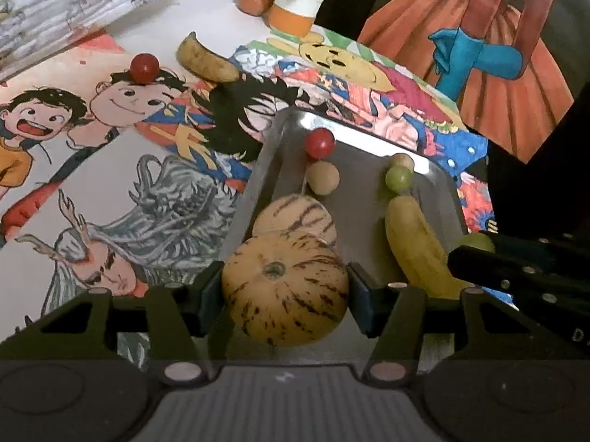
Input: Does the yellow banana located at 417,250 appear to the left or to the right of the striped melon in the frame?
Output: right
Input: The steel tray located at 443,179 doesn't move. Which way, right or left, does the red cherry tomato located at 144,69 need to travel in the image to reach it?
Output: right
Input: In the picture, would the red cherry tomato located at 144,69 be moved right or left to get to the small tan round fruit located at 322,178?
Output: right
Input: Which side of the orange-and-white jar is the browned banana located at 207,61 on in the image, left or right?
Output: left
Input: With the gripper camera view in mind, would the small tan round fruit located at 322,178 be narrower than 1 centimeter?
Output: no
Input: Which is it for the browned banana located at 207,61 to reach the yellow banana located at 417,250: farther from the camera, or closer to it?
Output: closer
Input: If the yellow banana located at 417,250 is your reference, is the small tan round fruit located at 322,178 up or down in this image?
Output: up
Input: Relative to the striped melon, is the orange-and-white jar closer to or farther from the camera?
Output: farther
